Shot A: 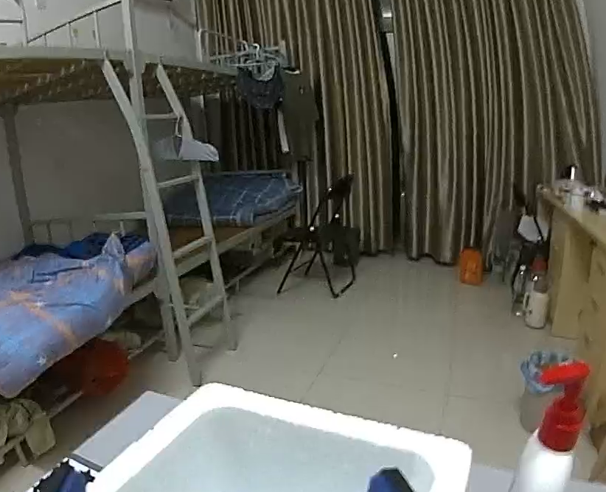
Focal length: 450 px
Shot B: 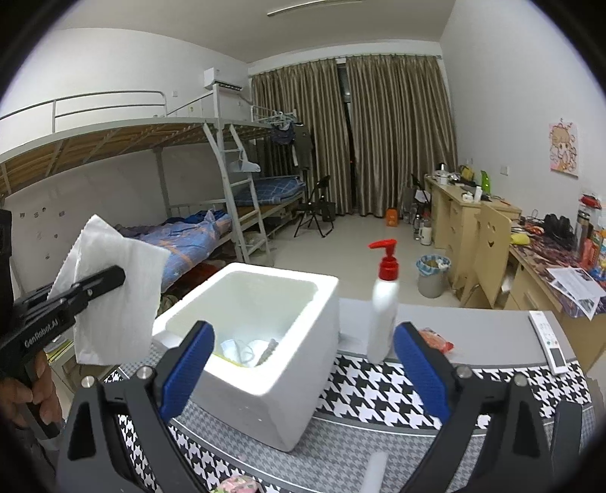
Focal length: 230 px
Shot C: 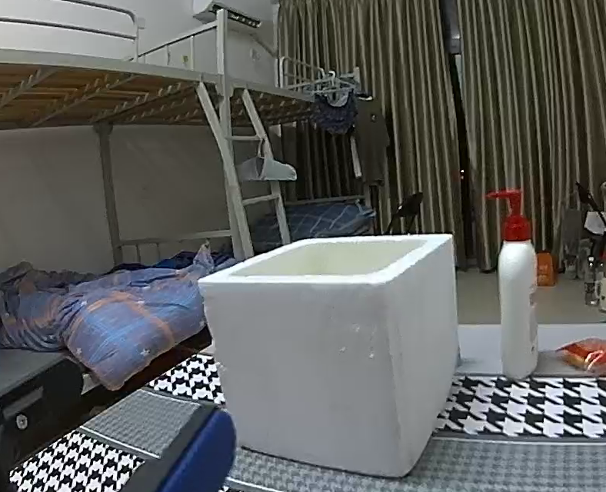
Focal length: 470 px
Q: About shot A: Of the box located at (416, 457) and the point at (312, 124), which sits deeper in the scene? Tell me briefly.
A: The point at (312, 124), by depth.
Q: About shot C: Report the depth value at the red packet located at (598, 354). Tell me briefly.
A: About 41.6 cm from the camera.
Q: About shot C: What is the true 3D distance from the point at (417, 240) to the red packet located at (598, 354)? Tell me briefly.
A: About 23.2 cm.
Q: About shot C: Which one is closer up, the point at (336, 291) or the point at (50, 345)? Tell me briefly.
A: Looks like the point at (336, 291).
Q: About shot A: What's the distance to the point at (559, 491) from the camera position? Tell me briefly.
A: Approximately 21.5 cm.
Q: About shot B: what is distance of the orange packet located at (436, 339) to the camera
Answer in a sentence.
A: The depth is 32.7 cm.
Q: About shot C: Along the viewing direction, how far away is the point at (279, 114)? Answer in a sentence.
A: Its depth is about 354.7 cm.
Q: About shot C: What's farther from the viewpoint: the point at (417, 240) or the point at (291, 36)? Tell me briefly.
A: Farther: the point at (291, 36)
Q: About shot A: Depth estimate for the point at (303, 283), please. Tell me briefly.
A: 320.0 cm, roughly.
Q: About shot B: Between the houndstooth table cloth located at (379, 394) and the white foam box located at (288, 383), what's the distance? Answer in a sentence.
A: I get 18.8 cm.
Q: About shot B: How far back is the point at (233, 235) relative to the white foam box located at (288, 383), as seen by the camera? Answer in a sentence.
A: The point at (233, 235) is farther by 191.8 cm.
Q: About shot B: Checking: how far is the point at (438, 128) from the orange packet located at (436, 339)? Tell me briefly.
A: Estimated: 366.0 cm.
